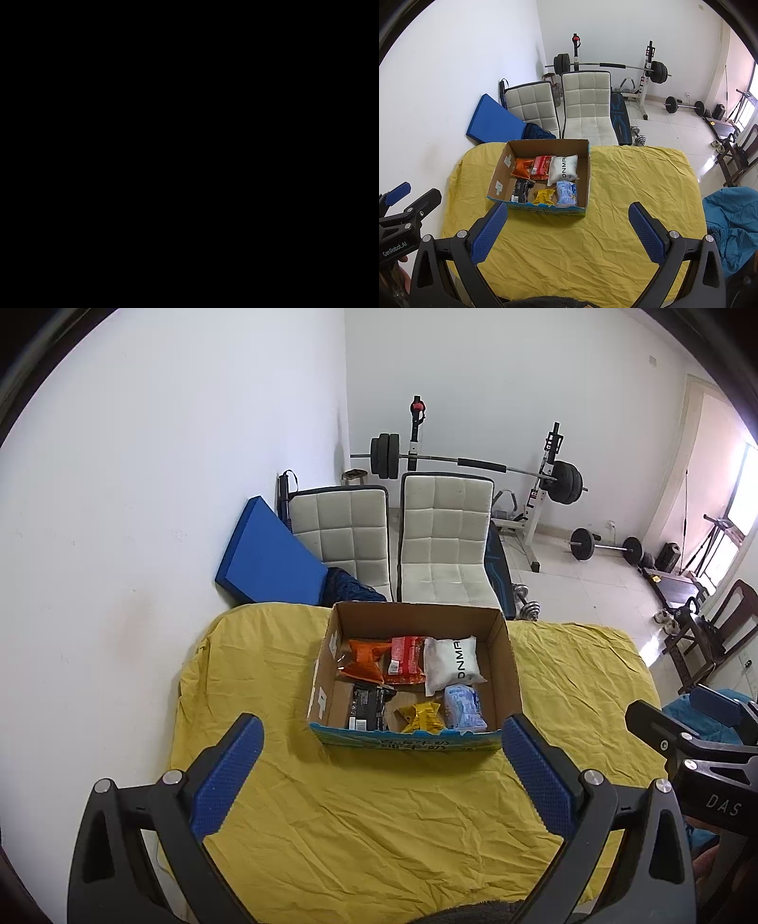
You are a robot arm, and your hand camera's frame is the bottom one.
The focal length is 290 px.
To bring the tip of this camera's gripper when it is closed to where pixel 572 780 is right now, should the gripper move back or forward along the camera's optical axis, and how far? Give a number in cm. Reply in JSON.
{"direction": "back", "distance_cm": 6.7}

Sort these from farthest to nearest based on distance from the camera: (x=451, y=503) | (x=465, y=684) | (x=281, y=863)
(x=451, y=503) → (x=465, y=684) → (x=281, y=863)

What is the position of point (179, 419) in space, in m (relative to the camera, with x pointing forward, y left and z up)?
(0.369, 0.410, 0.430)

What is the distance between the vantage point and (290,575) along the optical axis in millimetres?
859

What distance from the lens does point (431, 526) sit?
114.9cm

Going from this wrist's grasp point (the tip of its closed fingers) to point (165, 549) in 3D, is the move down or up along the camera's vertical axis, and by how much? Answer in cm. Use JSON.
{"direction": "up", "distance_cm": 19.4}

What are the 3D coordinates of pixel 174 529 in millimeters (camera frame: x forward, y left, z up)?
(459, 417, 204)

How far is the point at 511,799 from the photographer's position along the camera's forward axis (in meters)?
0.41

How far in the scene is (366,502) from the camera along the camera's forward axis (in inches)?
37.28

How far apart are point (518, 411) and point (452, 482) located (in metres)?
1.25

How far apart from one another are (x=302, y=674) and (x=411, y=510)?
2.696ft

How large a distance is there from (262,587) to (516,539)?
6.969 feet

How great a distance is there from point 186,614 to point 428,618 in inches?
20.18

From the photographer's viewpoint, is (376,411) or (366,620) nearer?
(366,620)

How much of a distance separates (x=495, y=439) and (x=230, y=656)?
2.13 m

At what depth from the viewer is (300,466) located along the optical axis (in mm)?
1048

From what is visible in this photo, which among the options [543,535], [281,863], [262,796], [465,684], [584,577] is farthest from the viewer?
[543,535]

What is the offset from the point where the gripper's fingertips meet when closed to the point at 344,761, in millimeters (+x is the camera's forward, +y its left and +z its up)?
(326, 61, -187)

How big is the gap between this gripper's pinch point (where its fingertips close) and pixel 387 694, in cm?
40.0

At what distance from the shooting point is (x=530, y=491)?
1896 mm

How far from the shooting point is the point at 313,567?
97.7 cm

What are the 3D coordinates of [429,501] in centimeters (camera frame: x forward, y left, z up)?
(107.0, -19.9, 51.6)

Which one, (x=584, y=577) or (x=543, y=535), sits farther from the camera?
(x=543, y=535)

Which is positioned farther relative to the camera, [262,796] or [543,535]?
[543,535]

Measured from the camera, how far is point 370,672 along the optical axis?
1.755 feet

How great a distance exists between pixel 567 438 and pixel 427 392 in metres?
1.10

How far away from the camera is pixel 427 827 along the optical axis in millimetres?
389
